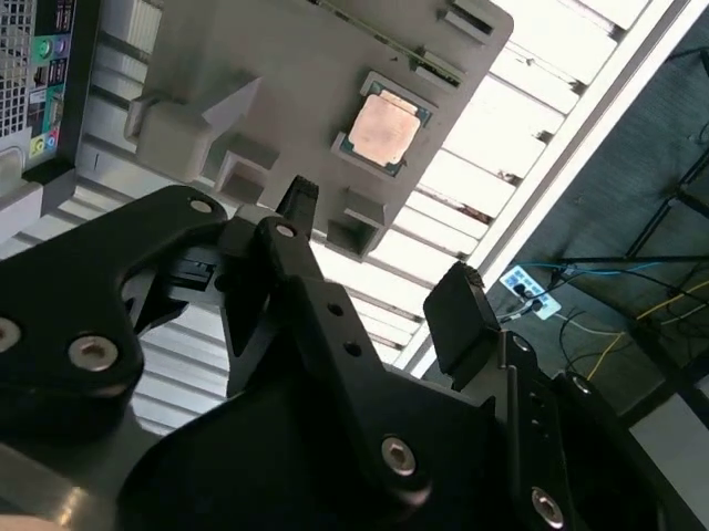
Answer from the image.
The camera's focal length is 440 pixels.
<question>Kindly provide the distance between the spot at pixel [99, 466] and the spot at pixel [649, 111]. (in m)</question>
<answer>1.354</answer>
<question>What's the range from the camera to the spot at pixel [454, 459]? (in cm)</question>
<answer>7.6</answer>
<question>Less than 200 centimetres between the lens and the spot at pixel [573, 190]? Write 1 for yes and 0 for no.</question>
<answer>1</answer>
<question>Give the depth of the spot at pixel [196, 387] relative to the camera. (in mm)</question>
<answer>488</answer>
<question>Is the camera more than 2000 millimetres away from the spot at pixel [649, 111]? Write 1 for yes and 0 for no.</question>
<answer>0</answer>
